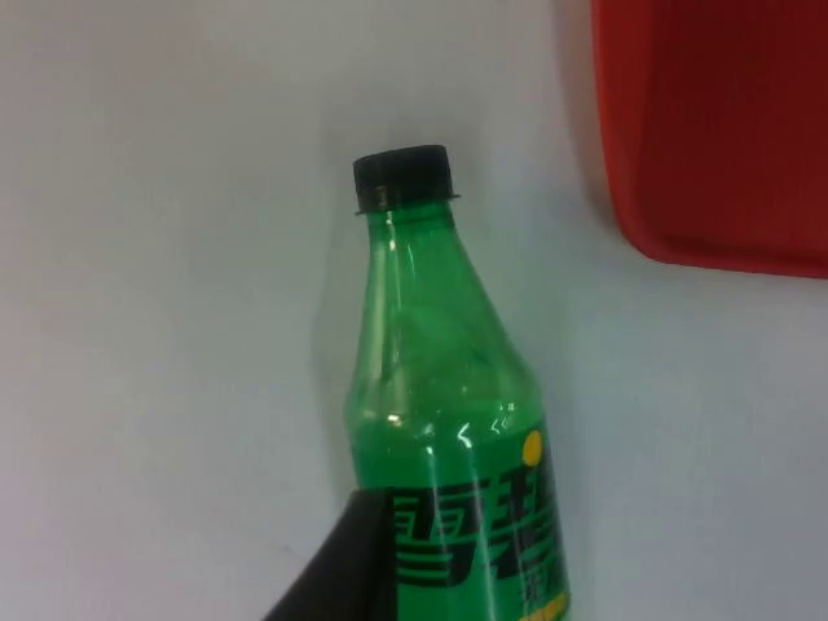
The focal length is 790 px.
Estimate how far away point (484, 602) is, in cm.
22.1
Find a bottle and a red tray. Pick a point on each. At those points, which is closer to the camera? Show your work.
Bottle: at (446, 430), depth ≈ 22.1 cm
Red tray: at (714, 84), depth ≈ 28.6 cm
Comparison: 22.1 < 28.6
Closer: bottle
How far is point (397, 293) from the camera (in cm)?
23.6
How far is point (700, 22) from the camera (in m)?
0.283
